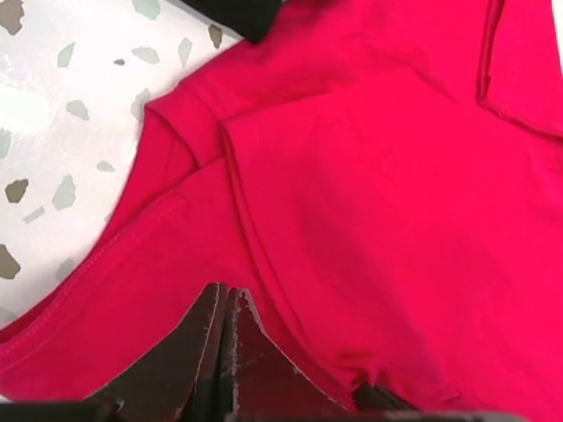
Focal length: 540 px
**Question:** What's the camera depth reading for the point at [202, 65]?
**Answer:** Approx. 27cm

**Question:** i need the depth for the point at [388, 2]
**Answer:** Approx. 31cm

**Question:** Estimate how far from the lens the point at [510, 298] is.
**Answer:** Approx. 36cm

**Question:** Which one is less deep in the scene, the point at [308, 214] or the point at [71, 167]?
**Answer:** The point at [71, 167]

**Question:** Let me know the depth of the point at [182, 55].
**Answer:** Approx. 27cm

